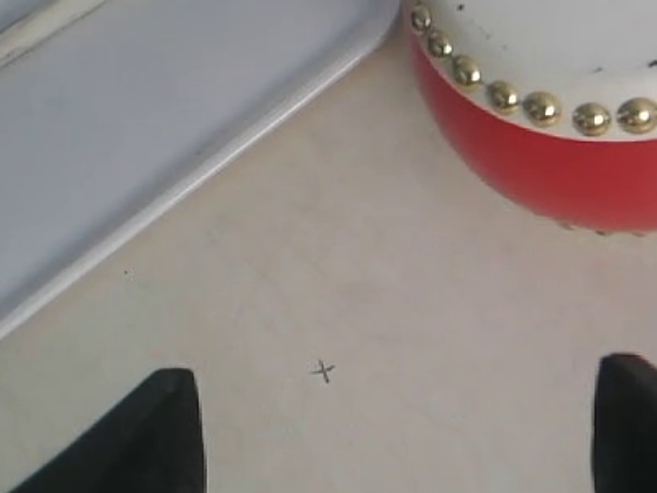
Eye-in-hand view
To line the hand up with the drum, how far left or right, and how far up or down? Use centimetres.

6.4 centimetres to the right / 4.6 centimetres up.

what's the side-to-side gap from the fingers to the white tray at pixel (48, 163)
Use centimetres.

15.6 centimetres to the left.

Is the drum beyond where the jaws end up after a 5.6 centimetres advance along their pointing direction?

Yes.

How far in the gripper's pointing direction does the white tray lie beyond the fingertips? Use centimetres.

Approx. 26.6 centimetres.

